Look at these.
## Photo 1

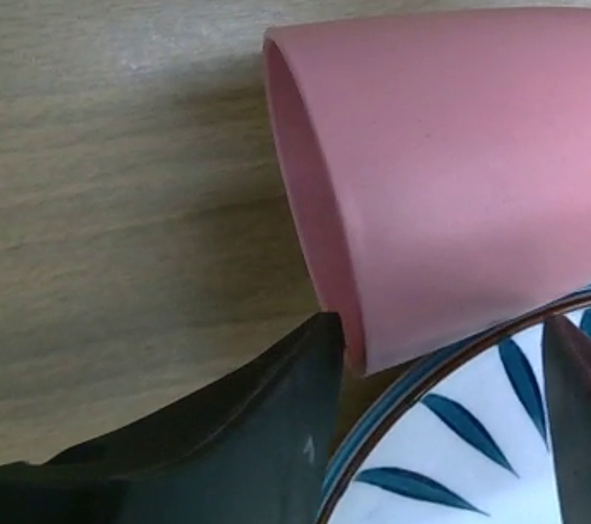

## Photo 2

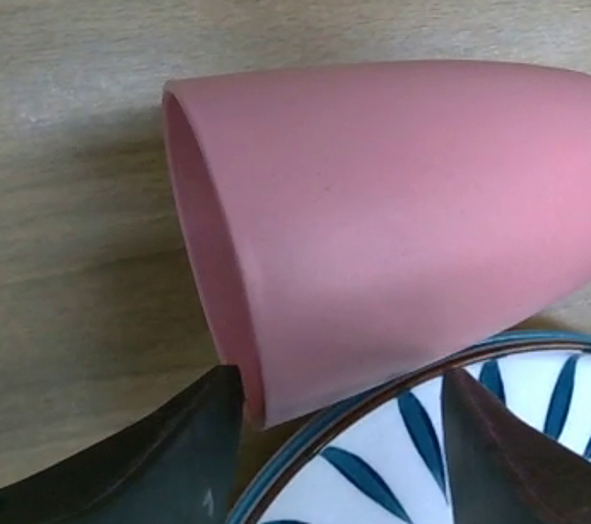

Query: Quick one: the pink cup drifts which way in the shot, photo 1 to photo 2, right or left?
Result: Left
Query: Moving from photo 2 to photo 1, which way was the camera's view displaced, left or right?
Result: Left
